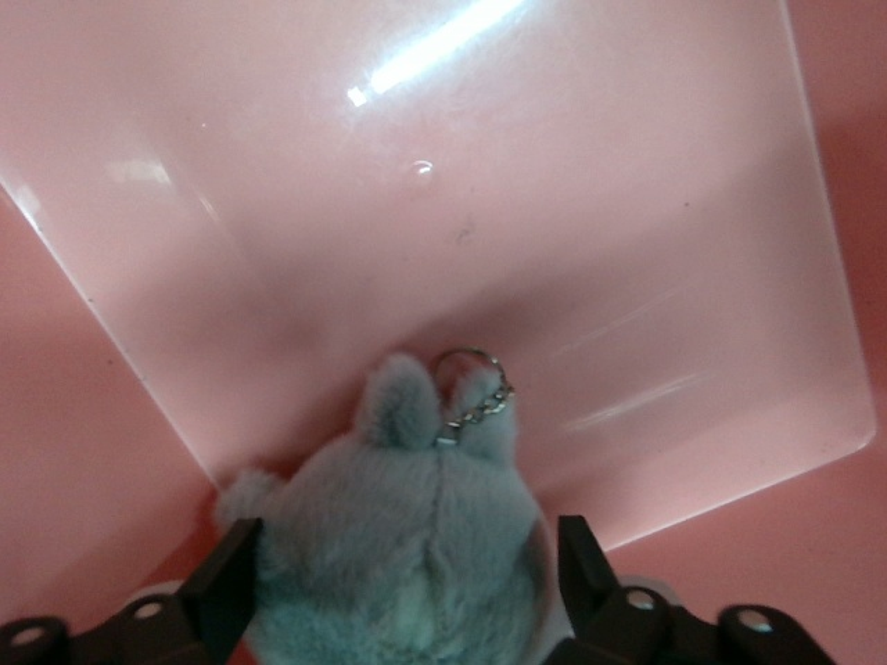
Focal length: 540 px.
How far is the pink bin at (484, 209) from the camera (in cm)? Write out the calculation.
Real size ~ 24.0 cm
Edge pixels: (67, 275), (843, 275)
Apparent size = 843 - 67 = 776 px
Distance = focal length * real size / apparent size = 540 * 24.0 / 776 = 16.7 cm
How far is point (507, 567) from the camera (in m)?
0.139
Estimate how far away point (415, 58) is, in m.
0.146
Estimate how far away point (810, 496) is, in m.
0.190
